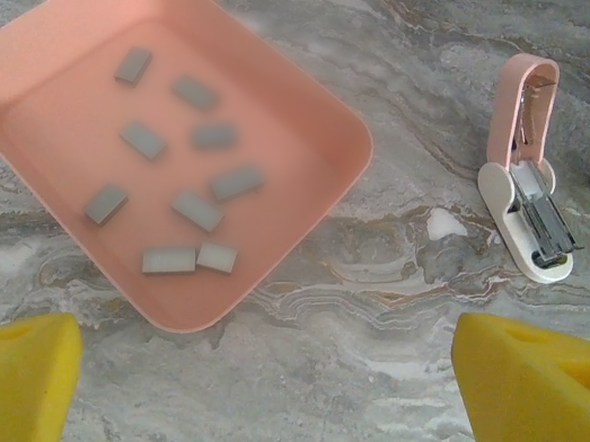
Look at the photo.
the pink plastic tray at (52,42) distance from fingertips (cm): 22
